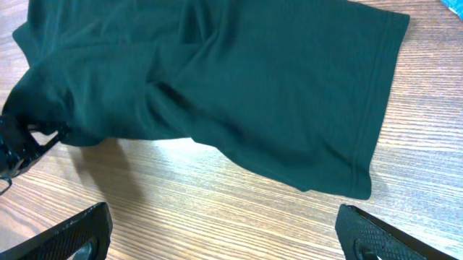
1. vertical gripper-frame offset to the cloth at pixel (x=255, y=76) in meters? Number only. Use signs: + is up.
+0.014
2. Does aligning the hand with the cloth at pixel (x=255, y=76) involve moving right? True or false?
True.
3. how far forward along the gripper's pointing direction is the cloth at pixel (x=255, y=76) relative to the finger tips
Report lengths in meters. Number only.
0.206
